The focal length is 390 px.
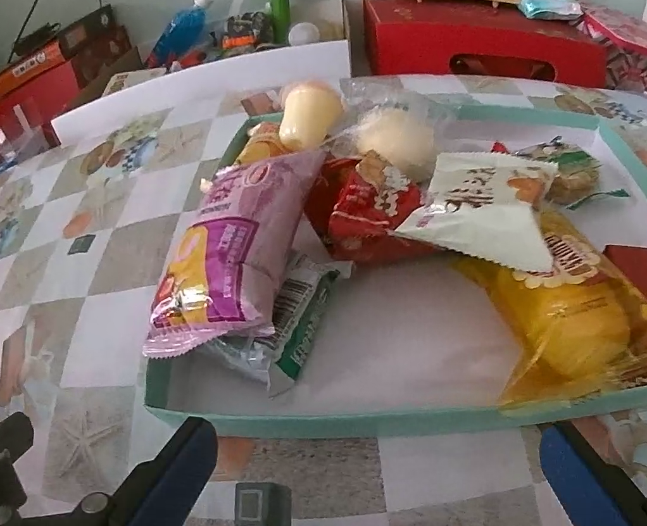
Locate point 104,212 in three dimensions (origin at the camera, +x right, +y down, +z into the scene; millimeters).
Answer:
(-187, -47, 294)

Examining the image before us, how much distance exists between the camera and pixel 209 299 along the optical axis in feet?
0.43

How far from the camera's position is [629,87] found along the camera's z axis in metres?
0.46

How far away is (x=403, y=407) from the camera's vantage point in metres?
0.15

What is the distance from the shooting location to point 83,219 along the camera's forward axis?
0.966ft

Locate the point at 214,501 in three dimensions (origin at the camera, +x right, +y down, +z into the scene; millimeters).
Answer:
(-50, 99, 140)

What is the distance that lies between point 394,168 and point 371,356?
0.09 metres

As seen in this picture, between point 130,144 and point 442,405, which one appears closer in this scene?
point 442,405

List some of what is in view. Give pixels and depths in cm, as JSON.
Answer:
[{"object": "yellow pack", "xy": [571, 316], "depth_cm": 10.8}, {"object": "purple pack", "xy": [236, 253], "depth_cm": 13.6}, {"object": "red pack", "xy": [369, 221], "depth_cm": 16.6}, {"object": "white pack", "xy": [483, 215], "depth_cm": 14.2}, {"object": "green dumbbell", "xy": [280, 0], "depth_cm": 55.4}, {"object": "green-white pack", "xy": [299, 329], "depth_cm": 16.9}]

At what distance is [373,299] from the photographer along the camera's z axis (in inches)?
7.65

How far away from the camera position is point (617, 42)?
0.37m

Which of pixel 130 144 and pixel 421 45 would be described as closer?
pixel 130 144

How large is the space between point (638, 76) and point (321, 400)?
2.313 feet

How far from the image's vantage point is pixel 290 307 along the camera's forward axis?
164 mm

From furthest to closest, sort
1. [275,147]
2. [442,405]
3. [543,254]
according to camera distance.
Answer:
[275,147] > [442,405] > [543,254]

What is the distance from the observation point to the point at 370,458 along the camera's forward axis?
0.14m

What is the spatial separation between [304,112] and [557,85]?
1.036 feet

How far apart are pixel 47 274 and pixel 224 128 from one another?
0.657 feet
